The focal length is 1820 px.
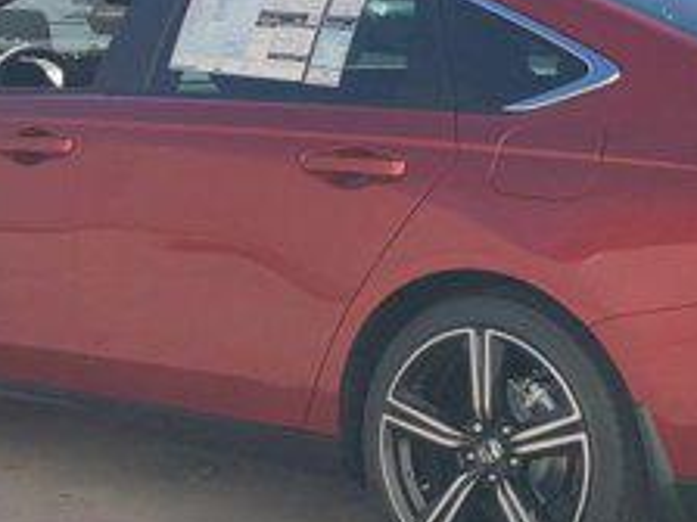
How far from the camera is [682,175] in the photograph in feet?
12.6

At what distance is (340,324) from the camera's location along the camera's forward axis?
14.2 feet

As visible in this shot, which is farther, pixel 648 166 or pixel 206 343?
pixel 206 343

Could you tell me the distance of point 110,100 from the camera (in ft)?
15.7

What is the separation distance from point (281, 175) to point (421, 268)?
1.54 feet

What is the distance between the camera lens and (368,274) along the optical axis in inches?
167

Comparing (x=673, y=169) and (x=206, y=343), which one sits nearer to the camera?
(x=673, y=169)

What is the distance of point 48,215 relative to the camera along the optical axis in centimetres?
484

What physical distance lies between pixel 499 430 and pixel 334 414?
46cm

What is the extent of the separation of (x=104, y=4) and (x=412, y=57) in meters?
1.08

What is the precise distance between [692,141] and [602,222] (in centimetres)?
26

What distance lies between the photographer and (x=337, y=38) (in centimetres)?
447

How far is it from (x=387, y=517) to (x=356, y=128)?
3.03 feet

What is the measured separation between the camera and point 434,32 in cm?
432

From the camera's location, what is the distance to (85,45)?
5.03 m

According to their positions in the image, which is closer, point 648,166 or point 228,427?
point 648,166

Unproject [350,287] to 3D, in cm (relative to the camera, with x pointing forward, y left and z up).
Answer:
(428, 0, -6)

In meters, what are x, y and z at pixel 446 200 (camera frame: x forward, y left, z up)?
(4.09, -0.22, 0.14)

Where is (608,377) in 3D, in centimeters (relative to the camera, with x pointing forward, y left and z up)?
(395, -57, -25)

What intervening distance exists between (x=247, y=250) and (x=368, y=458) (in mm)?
588

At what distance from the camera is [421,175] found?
415 centimetres
